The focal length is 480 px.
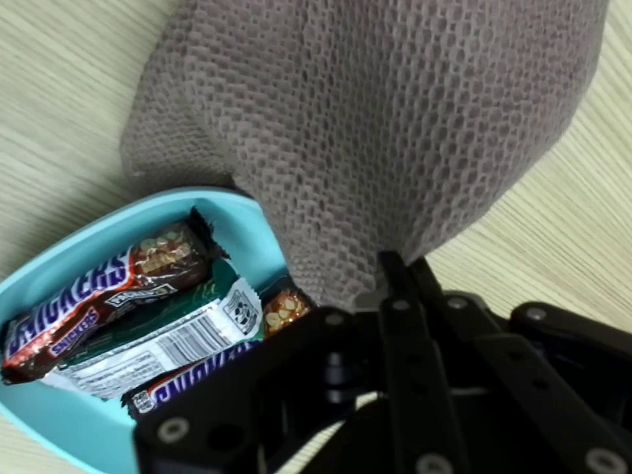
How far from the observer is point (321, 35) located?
178 millimetres

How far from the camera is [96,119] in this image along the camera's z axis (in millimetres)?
224

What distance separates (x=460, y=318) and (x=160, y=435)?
0.073m

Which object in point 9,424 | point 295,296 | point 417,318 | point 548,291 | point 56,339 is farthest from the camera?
point 548,291

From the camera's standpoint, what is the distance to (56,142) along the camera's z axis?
224 millimetres

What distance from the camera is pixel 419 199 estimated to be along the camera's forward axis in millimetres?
159

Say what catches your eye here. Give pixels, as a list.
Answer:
- cloth (376,118)

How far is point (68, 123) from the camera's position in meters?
0.222

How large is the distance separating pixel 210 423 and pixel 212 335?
0.165 m

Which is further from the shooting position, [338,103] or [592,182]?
[592,182]

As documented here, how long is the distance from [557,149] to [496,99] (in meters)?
0.171

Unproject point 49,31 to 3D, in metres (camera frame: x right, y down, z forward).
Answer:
(-0.113, -0.087, 0.203)

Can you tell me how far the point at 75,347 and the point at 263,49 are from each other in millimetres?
183

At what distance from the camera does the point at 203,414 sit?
0.291ft

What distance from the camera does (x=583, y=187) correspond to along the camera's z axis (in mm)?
318

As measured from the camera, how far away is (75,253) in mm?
250

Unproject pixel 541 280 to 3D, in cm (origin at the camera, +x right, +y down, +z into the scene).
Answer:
(16.5, 3.1, 35.3)

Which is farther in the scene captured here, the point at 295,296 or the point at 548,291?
the point at 548,291
